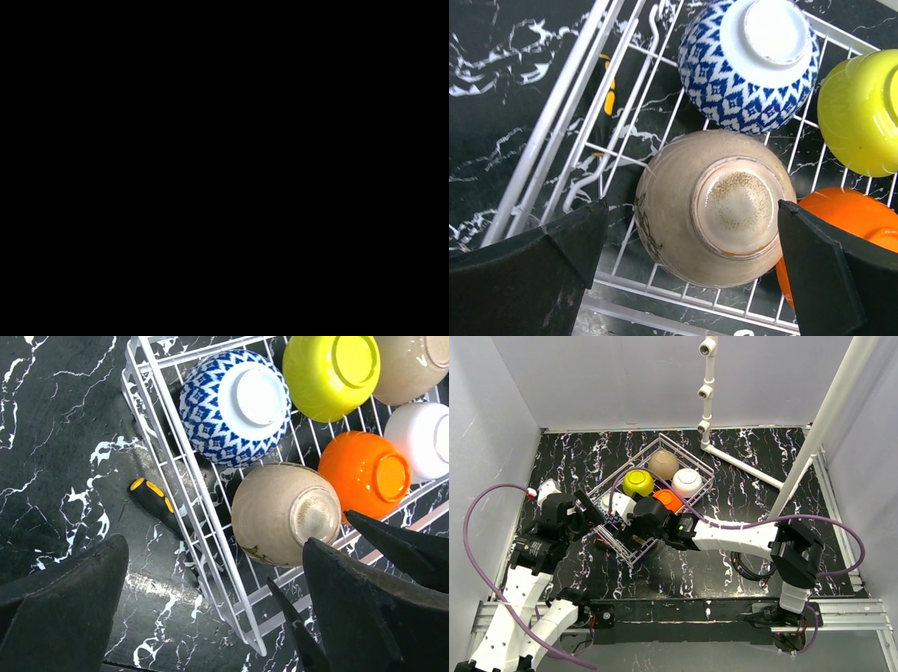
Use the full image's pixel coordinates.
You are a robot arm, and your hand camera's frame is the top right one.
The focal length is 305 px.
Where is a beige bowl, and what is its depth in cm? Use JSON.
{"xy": [718, 207], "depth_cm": 17.2}
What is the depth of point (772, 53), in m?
0.198
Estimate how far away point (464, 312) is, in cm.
6.1
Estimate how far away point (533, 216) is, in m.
0.246
